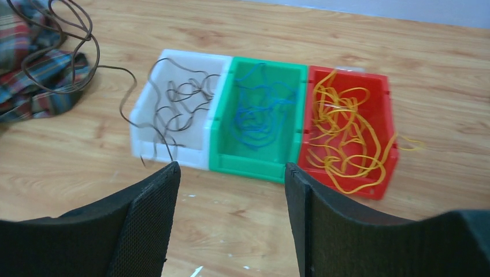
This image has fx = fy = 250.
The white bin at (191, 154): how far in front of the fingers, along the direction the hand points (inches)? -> approximately 5.2in
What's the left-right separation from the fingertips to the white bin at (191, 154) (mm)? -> 68mm to the left
